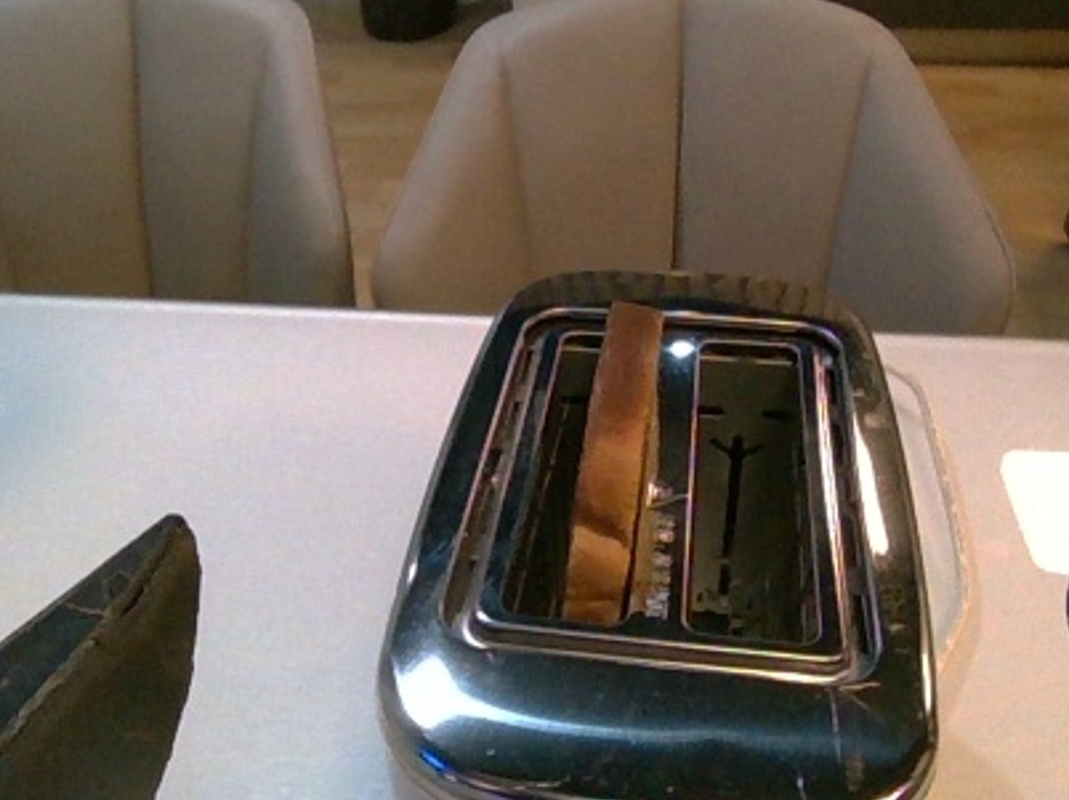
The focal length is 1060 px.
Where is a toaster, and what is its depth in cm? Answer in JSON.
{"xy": [679, 756], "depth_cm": 25.9}
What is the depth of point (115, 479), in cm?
63.4
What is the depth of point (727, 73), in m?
0.891
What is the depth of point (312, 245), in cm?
88.1
